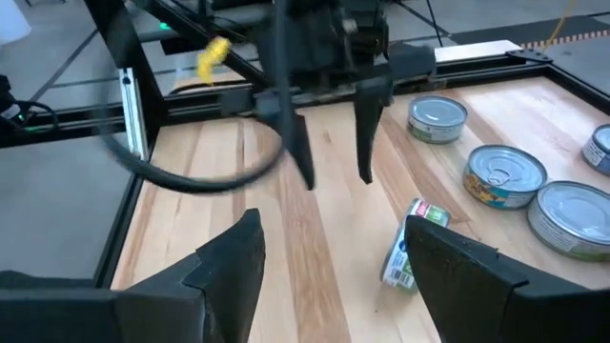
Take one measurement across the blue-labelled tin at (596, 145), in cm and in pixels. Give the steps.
Real span ≈ 5.6 cm
Endpoints: (596, 130), (596, 170)
Span in pixels = 170 - 130 = 40 px
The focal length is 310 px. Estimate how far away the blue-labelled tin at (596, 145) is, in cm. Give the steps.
Distance = focal length · real span / span in pixels = 310 · 5.6 / 40 = 43.4 cm
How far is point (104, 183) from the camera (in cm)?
44.1
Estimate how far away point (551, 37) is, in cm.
281.1
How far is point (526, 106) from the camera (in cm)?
52.9
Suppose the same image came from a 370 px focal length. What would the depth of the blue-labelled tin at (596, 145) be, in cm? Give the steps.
Distance = focal length · real span / span in pixels = 370 · 5.6 / 40 = 51.8 cm
